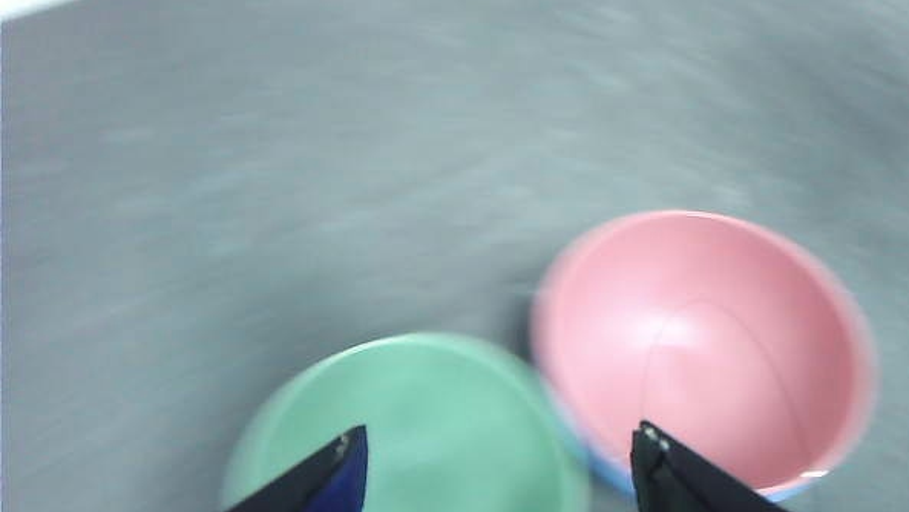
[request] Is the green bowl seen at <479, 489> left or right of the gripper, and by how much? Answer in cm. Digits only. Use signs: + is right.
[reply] -1.2
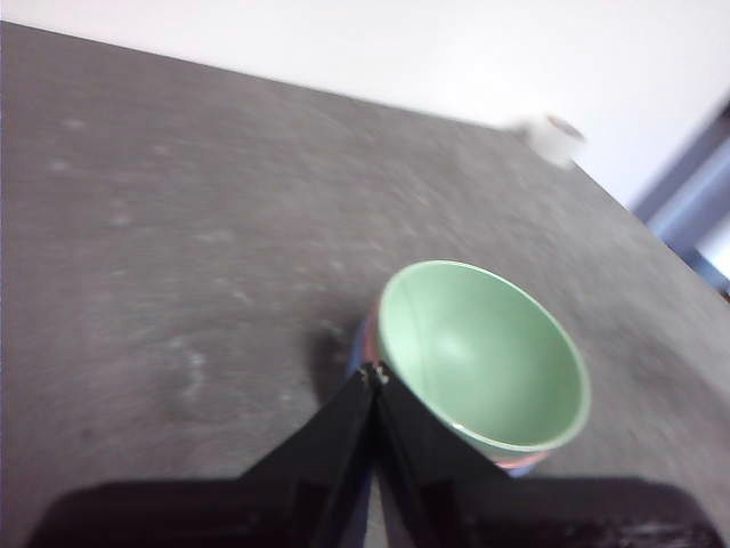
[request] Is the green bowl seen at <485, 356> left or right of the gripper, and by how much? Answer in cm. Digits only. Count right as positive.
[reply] 9.0
